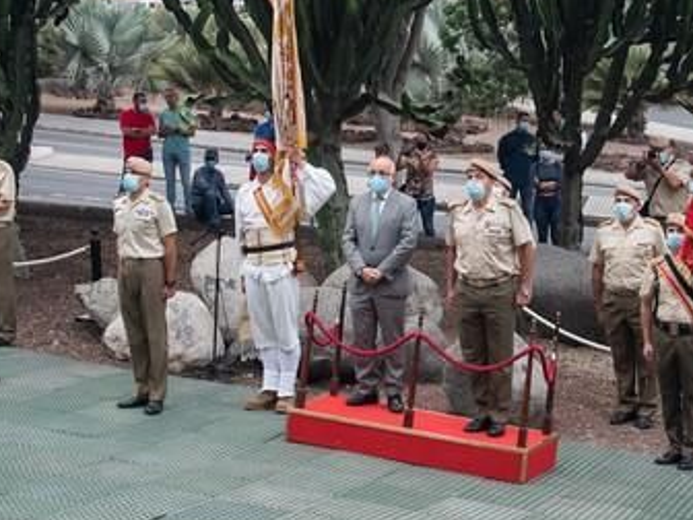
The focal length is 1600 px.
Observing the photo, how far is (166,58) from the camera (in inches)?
1280

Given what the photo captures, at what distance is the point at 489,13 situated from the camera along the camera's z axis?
15033 mm

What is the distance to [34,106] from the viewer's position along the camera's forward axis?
1556 cm

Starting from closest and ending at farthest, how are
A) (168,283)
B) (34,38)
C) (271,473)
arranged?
(271,473), (168,283), (34,38)

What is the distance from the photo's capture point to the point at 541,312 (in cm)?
1296

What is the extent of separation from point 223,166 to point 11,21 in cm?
1420

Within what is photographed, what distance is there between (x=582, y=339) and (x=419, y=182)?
11.8ft

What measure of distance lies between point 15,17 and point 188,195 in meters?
3.38

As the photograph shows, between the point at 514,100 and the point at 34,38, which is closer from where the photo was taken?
the point at 34,38

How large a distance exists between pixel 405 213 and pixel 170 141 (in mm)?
9408

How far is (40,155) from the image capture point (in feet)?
97.5

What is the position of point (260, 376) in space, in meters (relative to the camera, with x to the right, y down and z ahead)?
(-0.63, 0.86, 11.81)

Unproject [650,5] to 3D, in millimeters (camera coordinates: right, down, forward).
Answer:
(2683, -2249, 14235)

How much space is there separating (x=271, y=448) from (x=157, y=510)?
62.1 inches

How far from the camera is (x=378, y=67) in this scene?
551 inches

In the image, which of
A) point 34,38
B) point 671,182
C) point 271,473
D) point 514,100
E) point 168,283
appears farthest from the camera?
point 514,100

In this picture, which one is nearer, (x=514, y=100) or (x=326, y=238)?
(x=326, y=238)

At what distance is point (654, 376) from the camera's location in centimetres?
1061

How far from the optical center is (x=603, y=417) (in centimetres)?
1086

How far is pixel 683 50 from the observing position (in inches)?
568

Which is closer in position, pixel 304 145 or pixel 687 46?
pixel 304 145

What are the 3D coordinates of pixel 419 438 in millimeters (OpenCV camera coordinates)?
(415, 1015, 9118)

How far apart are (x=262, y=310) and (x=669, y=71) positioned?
19.1 feet
